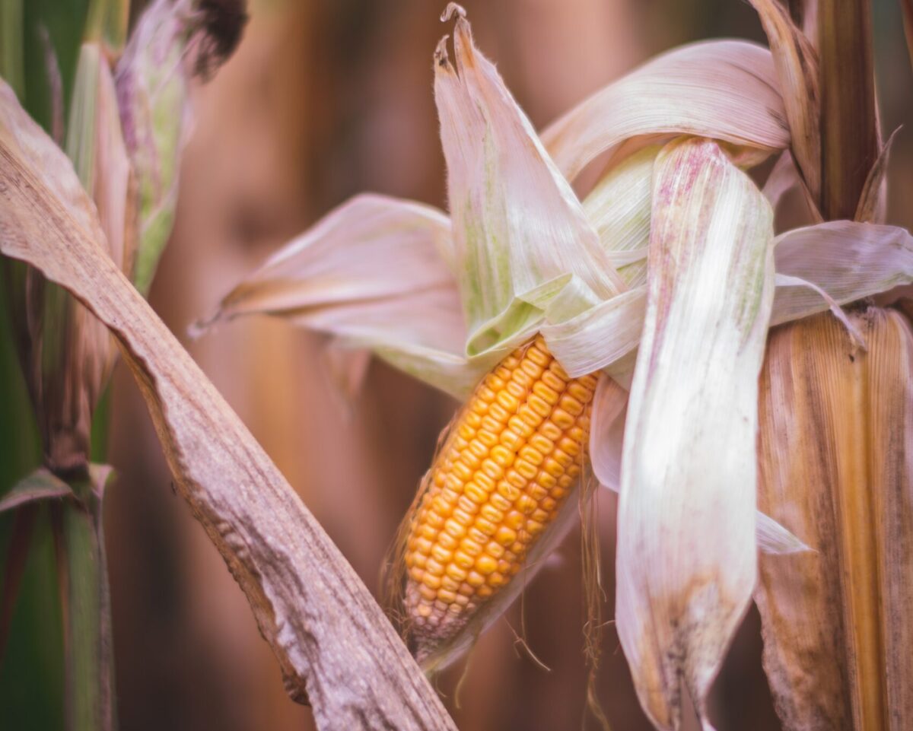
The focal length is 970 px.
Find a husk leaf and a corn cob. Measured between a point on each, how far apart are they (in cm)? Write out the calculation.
Husk leaf: at (679, 104), depth ≈ 38.4 cm
Corn cob: at (493, 489), depth ≈ 37.0 cm
Offset across the image ≈ 16.9 cm
Depth offset = 38.4 - 37.0 = 1.4 cm
Straight-line distance = √(offset across the image² + depth offset²) = √(16.9² + 1.4²) = 17.0 cm
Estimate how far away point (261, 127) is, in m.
0.449
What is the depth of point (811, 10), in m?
0.387
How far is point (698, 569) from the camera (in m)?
0.324
